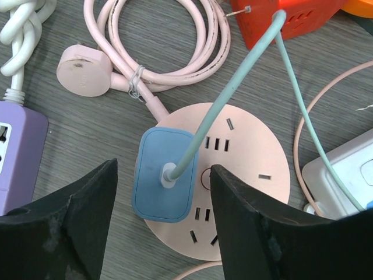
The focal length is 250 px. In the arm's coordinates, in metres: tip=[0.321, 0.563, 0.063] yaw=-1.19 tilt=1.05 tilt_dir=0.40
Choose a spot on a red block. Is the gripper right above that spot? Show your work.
Red block: at (292, 18)
Where the gripper would land: (165, 172)
Gap right in the picture ≈ 0.085 m
Gap up in the picture ≈ 0.100 m
Picture right, in the arm's axes = (cos(yaw), sin(yaw)) = (cos(-1.19), sin(-1.19)) = (0.372, -0.928)
Picture up, in the arm's axes = (-sin(yaw), cos(yaw)) = (0.928, 0.372)
Move = gap right × picture right + gap up × picture up = 0.085 × (0.372, -0.928) + 0.100 × (0.928, 0.372) = (0.124, -0.042) m
New position = tip + move = (0.321, 0.563) + (0.124, -0.042) = (0.445, 0.521) m
Distance to move = √(0.124² + (-0.042)²) = 0.131 m
Lined up (within 0.02 m)? 0.131 ≥ 0.02, so no
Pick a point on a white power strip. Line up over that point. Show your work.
White power strip: at (368, 169)
Where the gripper would land: (165, 172)
Gap right in the picture ≈ 0.132 m
Gap up in the picture ≈ 0.001 m
Picture right, in the arm's axes = (cos(yaw), sin(yaw)) = (cos(-1.19), sin(-1.19)) = (0.372, -0.928)
Picture up, in the arm's axes = (-sin(yaw), cos(yaw)) = (0.928, 0.372)
Move = gap right × picture right + gap up × picture up = 0.132 × (0.372, -0.928) + 0.001 × (0.928, 0.372) = (0.050, -0.122) m
New position = tip + move = (0.321, 0.563) + (0.050, -0.122) = (0.371, 0.441) m
Distance to move = √(0.050² + (-0.122)²) = 0.132 m
Lined up before moving (within 0.02 m)? 0.132 ≥ 0.02, so no
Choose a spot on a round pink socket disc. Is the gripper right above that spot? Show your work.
Round pink socket disc: at (249, 154)
Where the gripper would land: (165, 172)
Gap right in the picture ≈ 0.055 m
Gap up in the picture ≈ 0.010 m
Picture right, in the arm's axes = (cos(yaw), sin(yaw)) = (cos(-1.19), sin(-1.19)) = (0.372, -0.928)
Picture up, in the arm's axes = (-sin(yaw), cos(yaw)) = (0.928, 0.372)
Move = gap right × picture right + gap up × picture up = 0.055 × (0.372, -0.928) + 0.010 × (0.928, 0.372) = (0.030, -0.047) m
New position = tip + move = (0.321, 0.563) + (0.030, -0.047) = (0.351, 0.516) m
Distance to move = √(0.030² + (-0.047)²) = 0.056 m
Lined up (within 0.02 m)? 0.056 ≥ 0.02, so no
